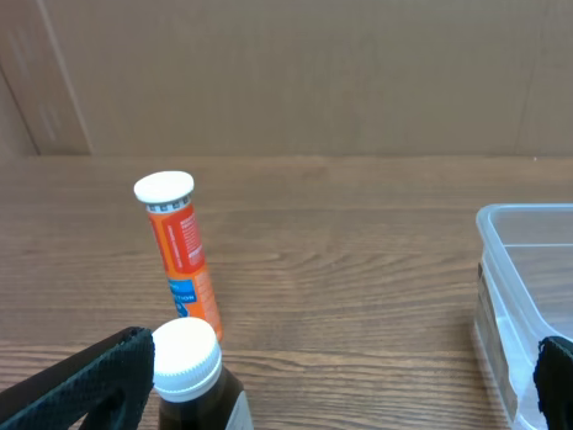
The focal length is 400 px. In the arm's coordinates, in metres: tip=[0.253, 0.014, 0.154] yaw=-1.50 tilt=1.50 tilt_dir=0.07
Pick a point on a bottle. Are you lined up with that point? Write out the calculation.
Bottle: at (203, 404)
Going straight down, the gripper lands: below the image
Offset right in the image ≈ -0.058 m
Offset up in the image ≈ 0.038 m
Image right, in the arm's axes = (cos(yaw), sin(yaw)) = (cos(-1.50), sin(-1.50)) = (0.071, -0.997)
Image up, in the arm's axes = (-sin(yaw), cos(yaw)) = (0.997, 0.071)
Move = offset right × image right + offset up × image up = -0.058 × (0.071, -0.997) + 0.038 × (0.997, 0.071) = (0.034, 0.061) m
New position = tip + move = (0.253, 0.014) + (0.034, 0.061) = (0.287, 0.075) m
Length of the move = √(0.034² + 0.061²) = 0.070 m
Lined up (within 0.02 m)? 0.070 ≥ 0.02, so no
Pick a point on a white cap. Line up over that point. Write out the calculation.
White cap: at (187, 360)
Going straight down, the gripper lands: below the image
Offset right in the image ≈ -0.063 m
Offset up in the image ≈ 0.045 m
Image right, in the arm's axes = (cos(yaw), sin(yaw)) = (cos(-1.50), sin(-1.50)) = (0.071, -0.997)
Image up, in the arm's axes = (-sin(yaw), cos(yaw)) = (0.997, 0.071)
Move = offset right × image right + offset up × image up = -0.063 × (0.071, -0.997) + 0.045 × (0.997, 0.071) = (0.040, 0.066) m
New position = tip + move = (0.253, 0.014) + (0.040, 0.066) = (0.293, 0.080) m
Length of the move = √(0.040² + 0.066²) = 0.077 m
Already lined up (within 0.02 m)? 0.077 ≥ 0.02, so no
